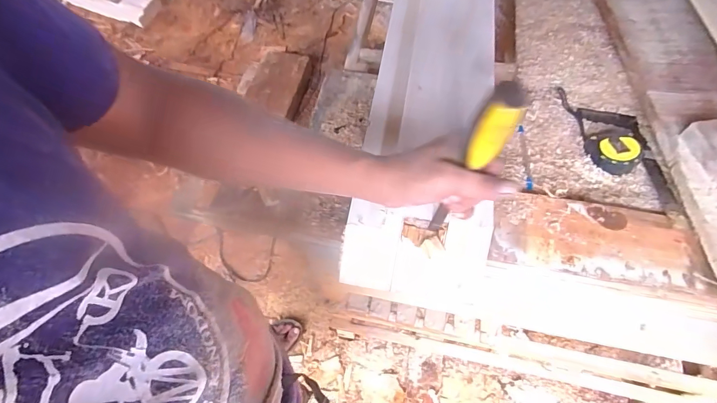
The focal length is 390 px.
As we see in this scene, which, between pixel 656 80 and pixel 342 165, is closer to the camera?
pixel 342 165

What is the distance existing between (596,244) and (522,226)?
0.10 m

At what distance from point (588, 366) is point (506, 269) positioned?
505 millimetres

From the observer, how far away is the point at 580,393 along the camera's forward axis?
117.1cm

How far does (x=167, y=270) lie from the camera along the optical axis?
269 millimetres

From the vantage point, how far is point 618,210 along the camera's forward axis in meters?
0.56

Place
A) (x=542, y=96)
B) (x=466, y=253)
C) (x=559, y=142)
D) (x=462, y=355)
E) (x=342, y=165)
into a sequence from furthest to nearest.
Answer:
(x=462, y=355)
(x=542, y=96)
(x=559, y=142)
(x=466, y=253)
(x=342, y=165)

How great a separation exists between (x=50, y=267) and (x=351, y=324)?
93.3 centimetres

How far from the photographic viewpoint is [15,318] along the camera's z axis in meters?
0.17

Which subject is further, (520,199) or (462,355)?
(462,355)

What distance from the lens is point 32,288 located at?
0.17 m

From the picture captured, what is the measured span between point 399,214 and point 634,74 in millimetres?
526

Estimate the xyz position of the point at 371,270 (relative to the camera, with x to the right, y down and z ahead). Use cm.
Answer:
(1.6, 8.5, 48.2)

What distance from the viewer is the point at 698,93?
2.121 feet

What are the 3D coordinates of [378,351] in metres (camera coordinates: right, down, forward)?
(0.061, 0.467, 1.201)

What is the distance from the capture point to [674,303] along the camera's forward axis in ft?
1.68

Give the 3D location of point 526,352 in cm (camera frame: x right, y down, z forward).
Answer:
(36.8, 33.2, 85.0)

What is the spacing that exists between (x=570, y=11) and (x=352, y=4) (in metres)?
1.55

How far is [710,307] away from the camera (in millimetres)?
500

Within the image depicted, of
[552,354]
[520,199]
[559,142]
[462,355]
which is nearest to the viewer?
[520,199]

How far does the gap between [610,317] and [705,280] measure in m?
0.13

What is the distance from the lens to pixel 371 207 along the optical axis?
0.47 m

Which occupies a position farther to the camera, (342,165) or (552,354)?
(552,354)
